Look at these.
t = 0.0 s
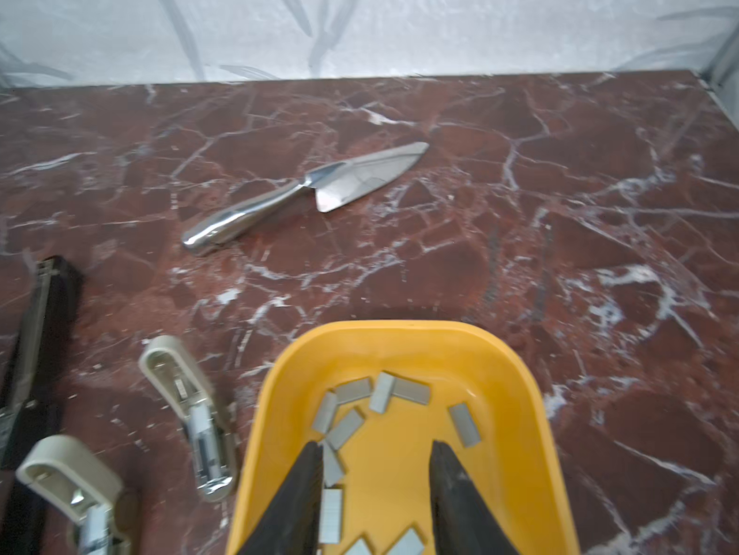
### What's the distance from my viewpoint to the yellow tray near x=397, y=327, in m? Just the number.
0.210

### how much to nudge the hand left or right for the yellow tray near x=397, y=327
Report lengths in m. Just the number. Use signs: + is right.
+0.019

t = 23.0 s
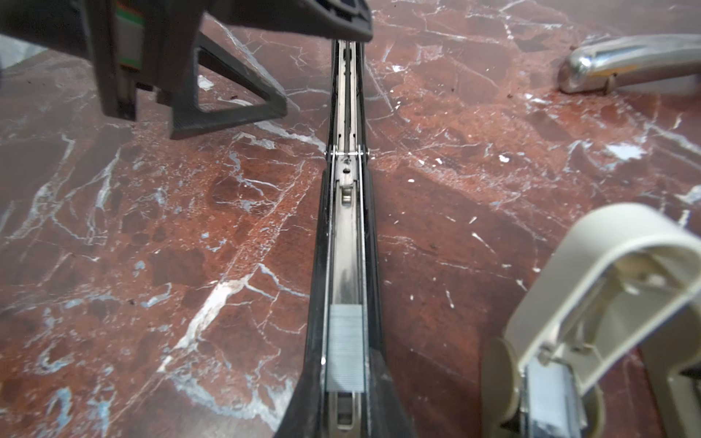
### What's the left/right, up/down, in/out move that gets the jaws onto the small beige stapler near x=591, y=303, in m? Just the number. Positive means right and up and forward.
[+0.078, +0.032, -0.005]

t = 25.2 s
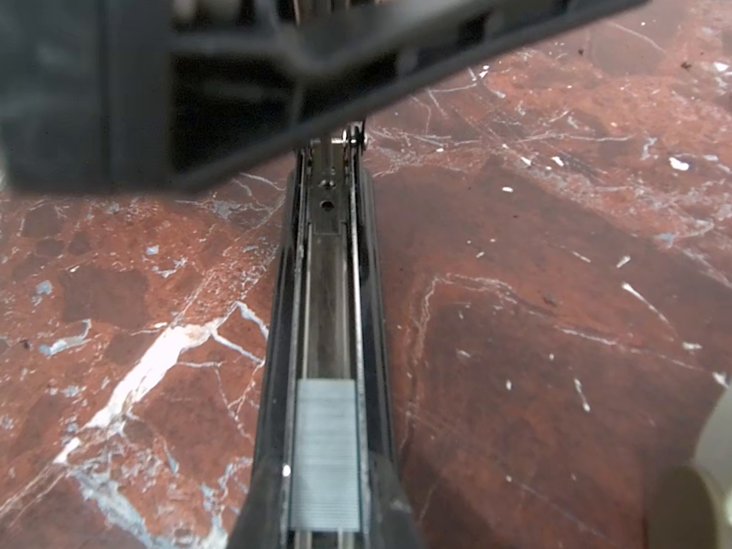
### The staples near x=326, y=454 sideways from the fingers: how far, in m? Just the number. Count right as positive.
+0.002

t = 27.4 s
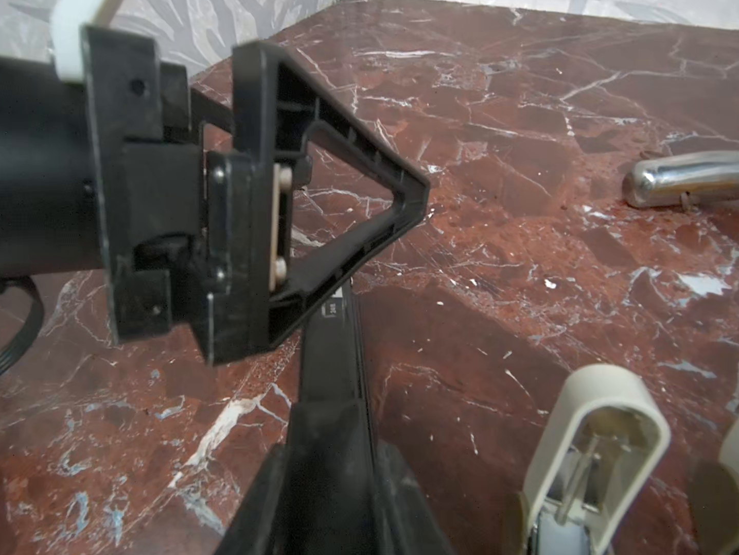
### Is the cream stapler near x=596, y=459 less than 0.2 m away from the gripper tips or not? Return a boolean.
true

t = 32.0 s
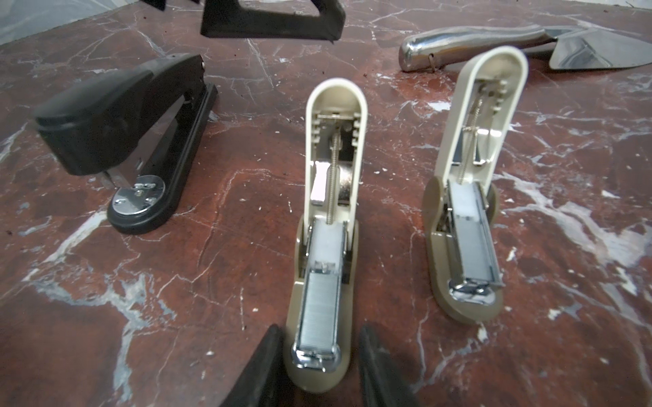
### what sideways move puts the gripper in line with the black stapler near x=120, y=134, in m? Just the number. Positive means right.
-0.092

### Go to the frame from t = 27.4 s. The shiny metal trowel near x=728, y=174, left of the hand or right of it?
right

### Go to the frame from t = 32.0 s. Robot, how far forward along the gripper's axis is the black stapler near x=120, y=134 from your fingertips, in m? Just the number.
0.051

